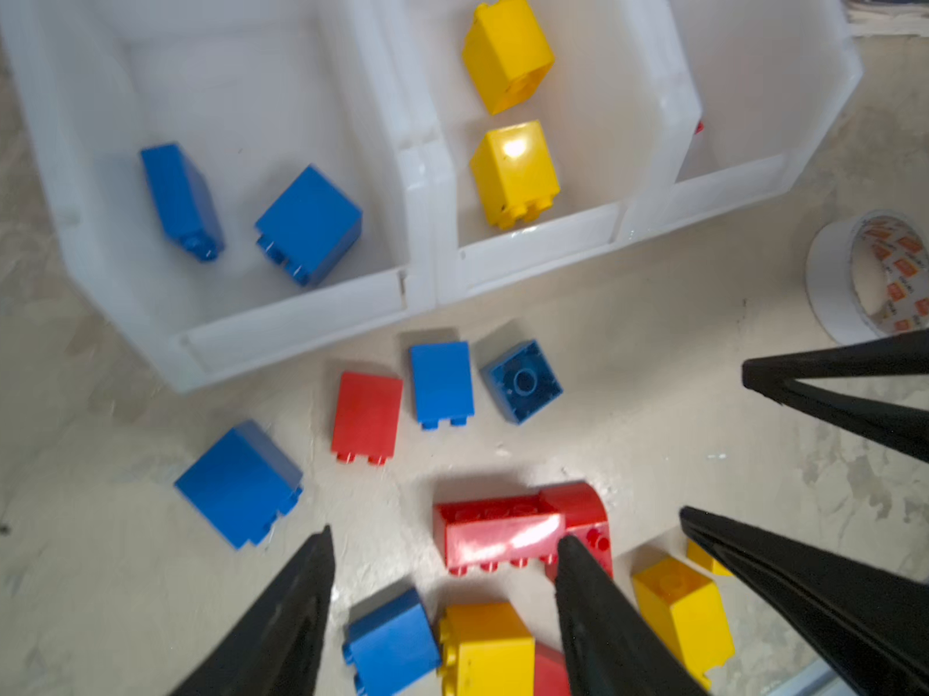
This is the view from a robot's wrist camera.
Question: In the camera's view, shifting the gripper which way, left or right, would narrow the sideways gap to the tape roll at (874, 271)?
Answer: right

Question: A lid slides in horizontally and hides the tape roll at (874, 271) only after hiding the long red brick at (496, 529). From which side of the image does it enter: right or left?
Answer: left

